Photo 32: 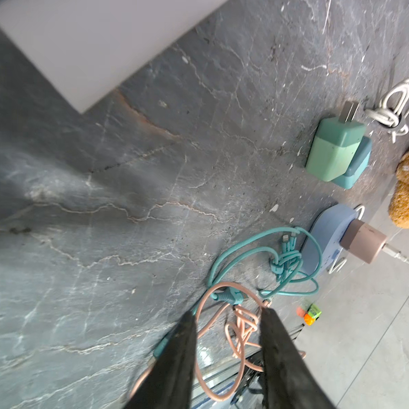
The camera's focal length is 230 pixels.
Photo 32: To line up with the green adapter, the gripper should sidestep right.
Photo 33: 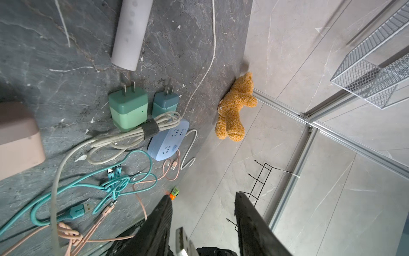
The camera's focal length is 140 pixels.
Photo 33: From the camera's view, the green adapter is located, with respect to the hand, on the left.
